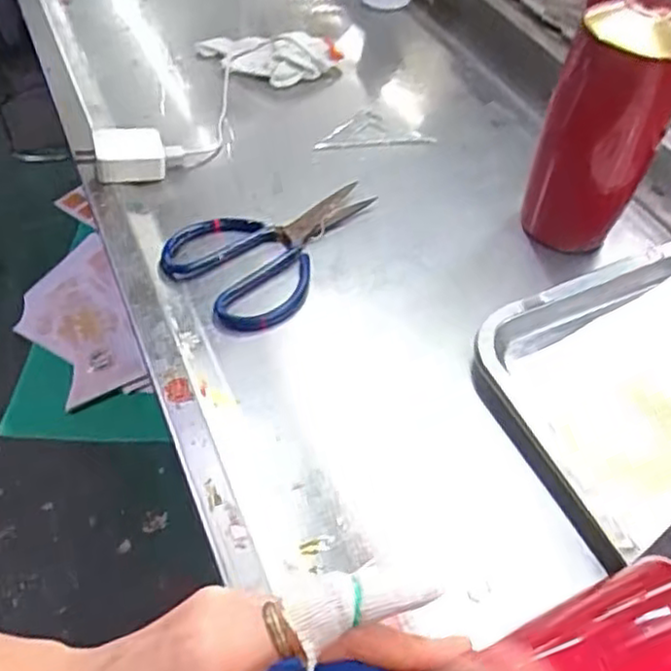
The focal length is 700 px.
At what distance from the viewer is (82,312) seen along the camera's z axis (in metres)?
0.826

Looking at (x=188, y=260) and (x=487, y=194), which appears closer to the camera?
(x=188, y=260)

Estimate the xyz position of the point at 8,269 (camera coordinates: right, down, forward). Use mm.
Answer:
(-670, -134, 1427)

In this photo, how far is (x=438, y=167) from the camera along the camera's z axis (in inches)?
25.39

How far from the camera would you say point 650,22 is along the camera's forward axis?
0.453 metres

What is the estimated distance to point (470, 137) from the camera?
68.3cm

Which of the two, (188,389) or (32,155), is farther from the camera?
(32,155)

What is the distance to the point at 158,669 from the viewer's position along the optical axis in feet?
0.806

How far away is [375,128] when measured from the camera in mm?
669

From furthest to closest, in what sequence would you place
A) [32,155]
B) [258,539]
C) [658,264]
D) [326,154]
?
[32,155] → [326,154] → [658,264] → [258,539]

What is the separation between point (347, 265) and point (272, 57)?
1.008ft

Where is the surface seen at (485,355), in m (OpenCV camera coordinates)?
(0.101, 0.013, 0.467)

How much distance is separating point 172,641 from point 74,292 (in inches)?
26.72

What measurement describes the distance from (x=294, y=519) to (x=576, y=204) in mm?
334

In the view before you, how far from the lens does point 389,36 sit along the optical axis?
0.866 metres

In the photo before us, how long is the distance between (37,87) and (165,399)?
65.95 inches

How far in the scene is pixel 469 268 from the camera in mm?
571

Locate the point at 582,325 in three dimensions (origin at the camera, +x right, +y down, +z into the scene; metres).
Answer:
(0.177, -0.007, 0.499)

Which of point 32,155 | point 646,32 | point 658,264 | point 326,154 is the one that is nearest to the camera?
point 646,32

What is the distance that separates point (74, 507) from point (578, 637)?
104.7 centimetres

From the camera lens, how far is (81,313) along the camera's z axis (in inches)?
32.52

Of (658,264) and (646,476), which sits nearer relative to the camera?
(646,476)

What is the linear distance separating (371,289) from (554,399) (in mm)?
156
